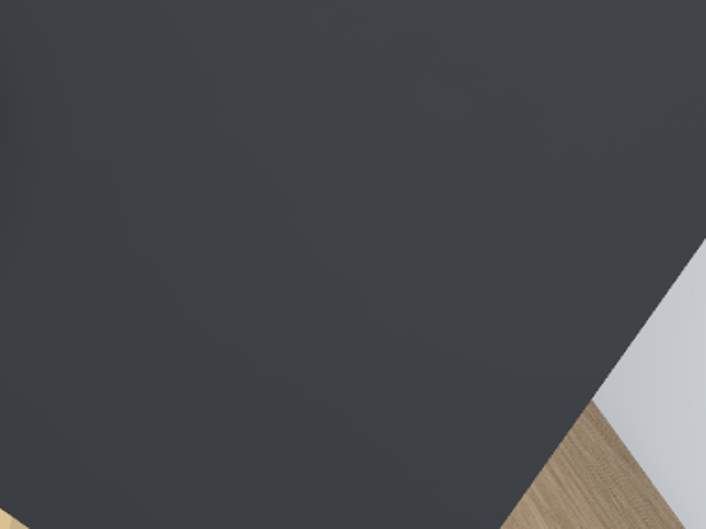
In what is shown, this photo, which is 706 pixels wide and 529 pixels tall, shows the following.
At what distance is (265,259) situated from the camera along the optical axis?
34.8cm

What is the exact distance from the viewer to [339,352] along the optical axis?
1.136 feet

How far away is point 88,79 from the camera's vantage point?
355mm

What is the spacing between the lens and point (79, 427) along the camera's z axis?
0.385 metres

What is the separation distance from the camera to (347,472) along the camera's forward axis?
1.163ft

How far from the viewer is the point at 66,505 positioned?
39.4cm

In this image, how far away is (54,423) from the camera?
0.388m
